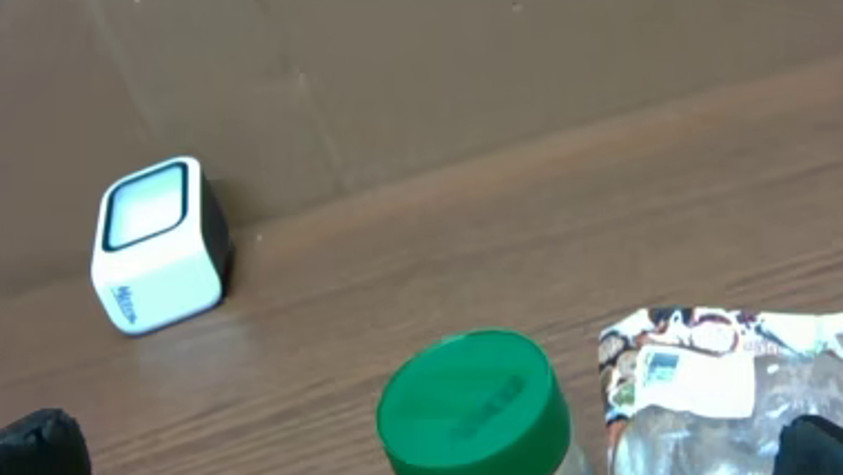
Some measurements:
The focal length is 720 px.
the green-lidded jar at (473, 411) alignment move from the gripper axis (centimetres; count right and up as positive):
[1, -10]
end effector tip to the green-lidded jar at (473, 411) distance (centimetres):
15
